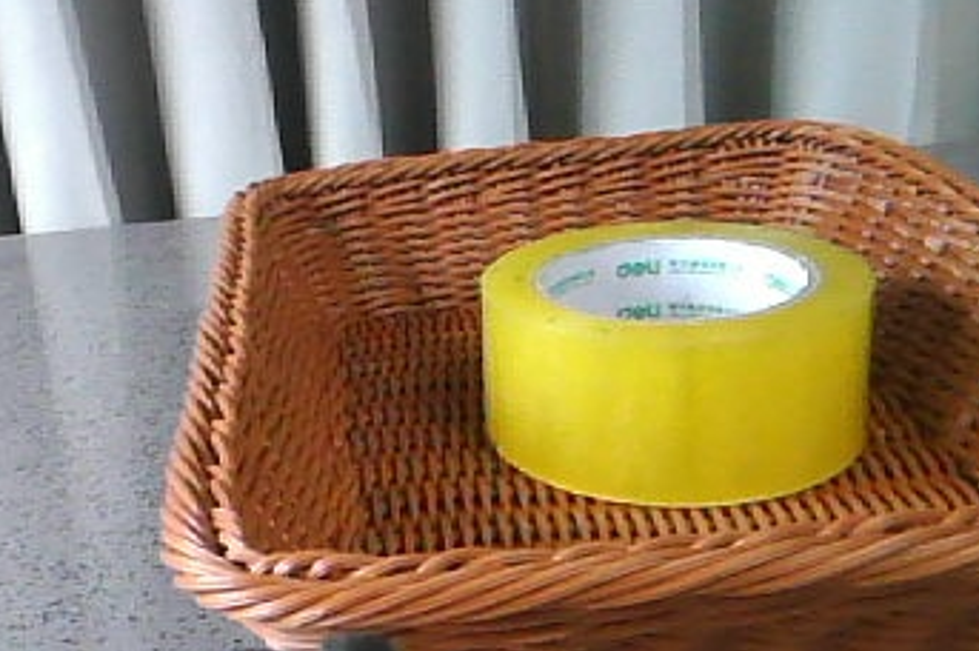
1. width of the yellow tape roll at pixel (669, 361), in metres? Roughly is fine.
0.11m.
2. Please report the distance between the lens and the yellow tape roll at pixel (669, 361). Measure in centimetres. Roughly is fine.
37cm.
